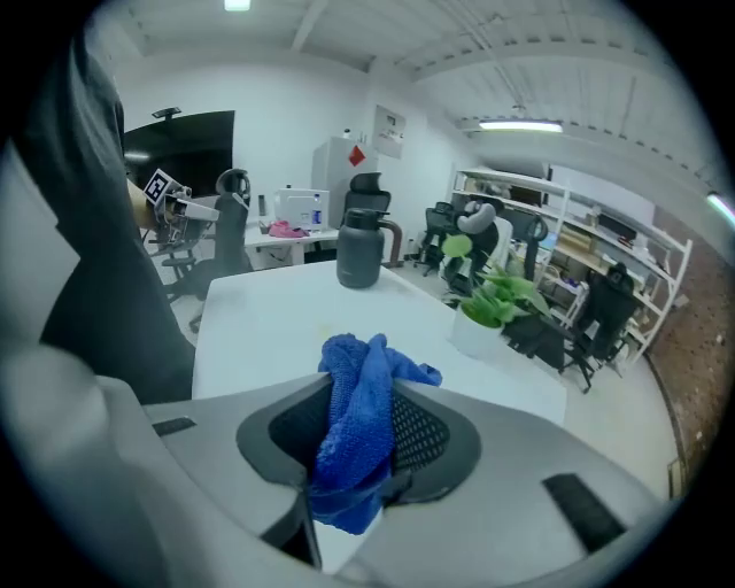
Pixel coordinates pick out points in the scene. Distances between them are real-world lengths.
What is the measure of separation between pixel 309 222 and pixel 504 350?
110.3 centimetres

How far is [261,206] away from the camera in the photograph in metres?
1.559

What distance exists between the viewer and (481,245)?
1.214 m

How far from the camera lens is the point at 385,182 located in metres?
2.015

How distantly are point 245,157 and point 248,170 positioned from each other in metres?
0.136

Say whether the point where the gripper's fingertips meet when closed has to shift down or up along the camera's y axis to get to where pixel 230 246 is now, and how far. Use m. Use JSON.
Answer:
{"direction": "up", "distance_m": 0.325}

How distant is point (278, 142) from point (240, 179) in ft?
2.994

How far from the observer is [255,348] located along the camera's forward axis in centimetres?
27.2

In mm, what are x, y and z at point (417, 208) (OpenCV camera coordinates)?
(857, -1300, 2607)

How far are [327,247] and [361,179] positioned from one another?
2.208 feet

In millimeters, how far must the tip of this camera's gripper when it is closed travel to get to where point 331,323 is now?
265

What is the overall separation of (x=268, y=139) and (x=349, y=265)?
6.171ft

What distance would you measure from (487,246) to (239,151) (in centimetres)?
240.1

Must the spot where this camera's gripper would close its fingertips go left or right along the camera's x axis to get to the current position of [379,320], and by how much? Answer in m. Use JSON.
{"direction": "right", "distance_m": 0.041}

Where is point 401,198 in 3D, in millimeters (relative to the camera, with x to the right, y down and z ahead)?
(529, -1304, 2310)

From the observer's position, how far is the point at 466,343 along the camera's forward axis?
0.302m

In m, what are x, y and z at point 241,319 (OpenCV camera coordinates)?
(-0.266, 0.068, 0.327)

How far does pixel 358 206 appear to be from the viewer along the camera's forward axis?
1332 mm

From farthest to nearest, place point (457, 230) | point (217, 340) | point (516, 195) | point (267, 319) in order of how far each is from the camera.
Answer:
point (516, 195) → point (457, 230) → point (267, 319) → point (217, 340)

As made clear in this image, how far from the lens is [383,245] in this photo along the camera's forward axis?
46.5 cm

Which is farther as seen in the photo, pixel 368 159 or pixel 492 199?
pixel 368 159

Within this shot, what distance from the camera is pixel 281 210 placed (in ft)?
3.014

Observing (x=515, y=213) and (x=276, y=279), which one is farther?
(x=515, y=213)

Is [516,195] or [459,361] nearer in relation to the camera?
[459,361]

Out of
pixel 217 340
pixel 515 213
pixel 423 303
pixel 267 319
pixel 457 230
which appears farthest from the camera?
pixel 515 213

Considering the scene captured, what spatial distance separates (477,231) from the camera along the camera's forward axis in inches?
43.10

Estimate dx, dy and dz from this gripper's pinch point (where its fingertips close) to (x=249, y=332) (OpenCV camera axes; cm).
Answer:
(-22.1, 3.5, 19.5)
